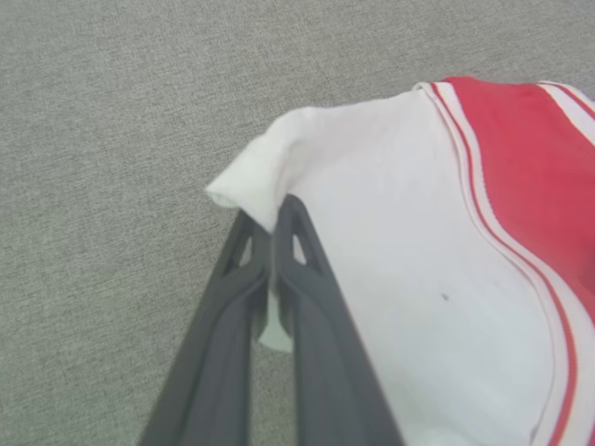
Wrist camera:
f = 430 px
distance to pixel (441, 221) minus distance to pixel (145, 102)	-3.8 centimeters
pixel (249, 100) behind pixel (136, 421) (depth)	4.5 centimeters
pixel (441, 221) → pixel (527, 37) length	15.2 centimeters
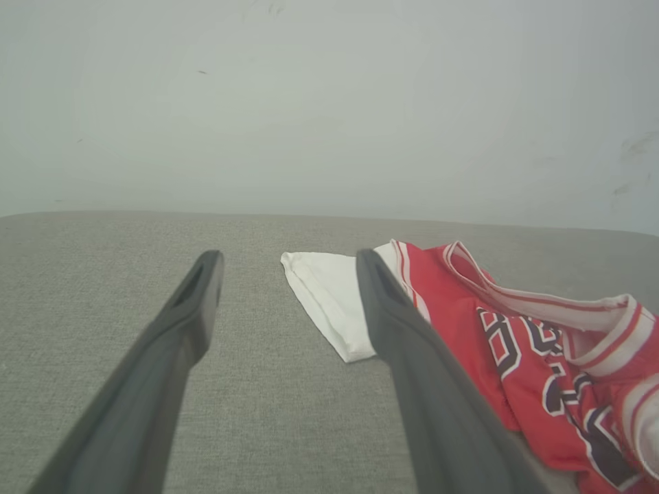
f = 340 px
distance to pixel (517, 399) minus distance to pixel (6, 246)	-10.2 centimeters
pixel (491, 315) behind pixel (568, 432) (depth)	5.6 centimeters
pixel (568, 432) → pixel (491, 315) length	8.4 centimeters
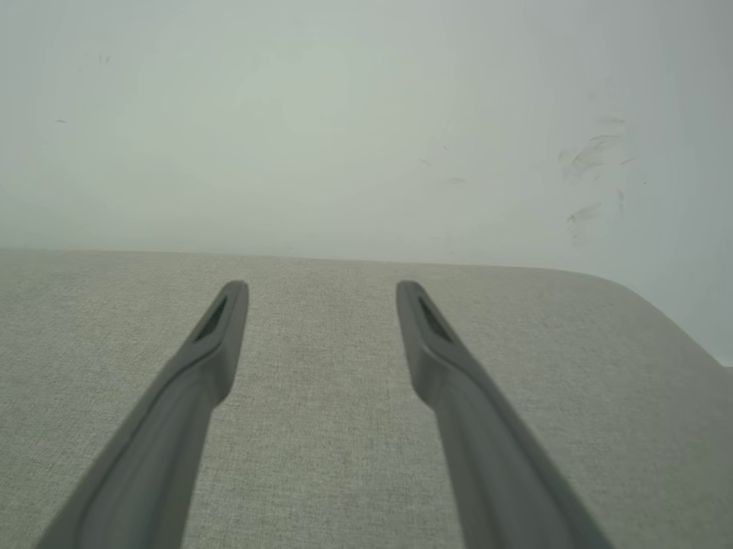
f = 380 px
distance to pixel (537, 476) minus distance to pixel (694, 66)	-48.3 centimeters
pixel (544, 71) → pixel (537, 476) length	61.7 centimeters
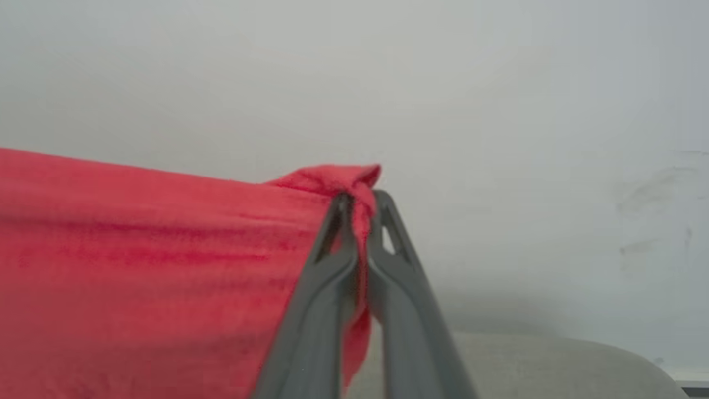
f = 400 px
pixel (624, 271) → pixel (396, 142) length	37.0 centimeters
